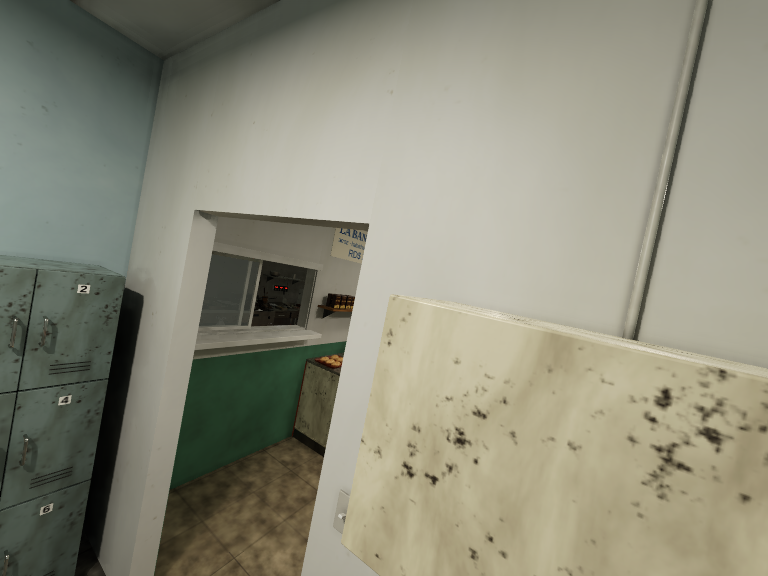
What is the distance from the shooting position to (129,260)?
6.028 feet

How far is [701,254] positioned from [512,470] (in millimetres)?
514

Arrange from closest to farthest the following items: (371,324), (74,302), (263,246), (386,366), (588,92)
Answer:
(386,366) → (588,92) → (371,324) → (74,302) → (263,246)

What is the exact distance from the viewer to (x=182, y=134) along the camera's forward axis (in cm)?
159.5

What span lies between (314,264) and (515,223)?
8.790ft

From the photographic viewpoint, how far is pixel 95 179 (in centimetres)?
164.9

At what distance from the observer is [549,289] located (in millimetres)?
633

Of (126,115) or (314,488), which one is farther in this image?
(314,488)

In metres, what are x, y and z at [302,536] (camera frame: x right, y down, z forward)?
(-0.591, 1.802, 2.130)

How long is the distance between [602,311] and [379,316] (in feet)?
1.71

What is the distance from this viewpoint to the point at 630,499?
303mm

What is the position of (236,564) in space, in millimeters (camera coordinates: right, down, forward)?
(-930, 1743, 1851)

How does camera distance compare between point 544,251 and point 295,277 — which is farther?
point 295,277

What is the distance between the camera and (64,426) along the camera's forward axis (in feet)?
4.64

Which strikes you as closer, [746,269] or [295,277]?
[746,269]

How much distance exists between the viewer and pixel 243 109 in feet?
4.28

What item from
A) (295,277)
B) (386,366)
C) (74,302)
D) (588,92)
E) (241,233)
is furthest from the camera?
(295,277)

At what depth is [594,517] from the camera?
317 mm

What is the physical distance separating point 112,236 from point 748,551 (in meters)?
2.51

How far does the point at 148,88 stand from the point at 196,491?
9.438 feet

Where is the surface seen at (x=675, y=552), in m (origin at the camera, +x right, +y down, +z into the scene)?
(0.281, 0.255, 0.283)

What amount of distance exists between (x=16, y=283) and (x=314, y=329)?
2298 millimetres

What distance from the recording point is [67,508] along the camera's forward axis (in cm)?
147.8
